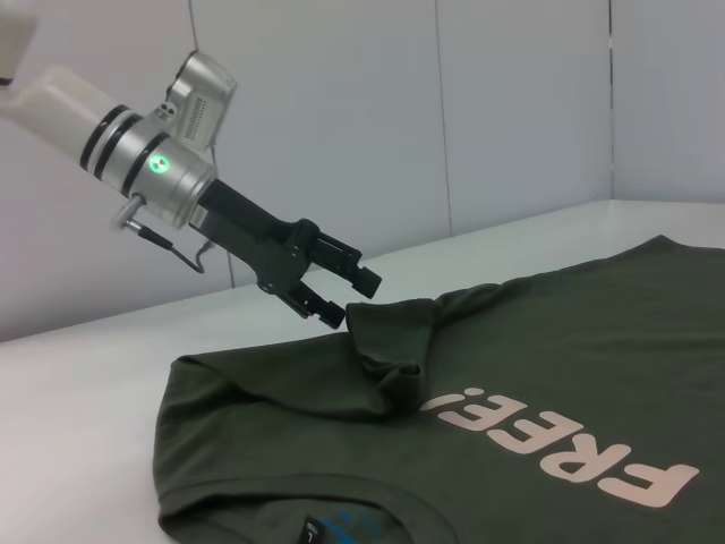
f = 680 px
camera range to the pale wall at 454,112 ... 43.2 inches
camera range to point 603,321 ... 23.6 inches
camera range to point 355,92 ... 39.1 inches
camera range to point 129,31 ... 32.2 inches
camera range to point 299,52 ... 37.0 inches
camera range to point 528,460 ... 14.8 inches
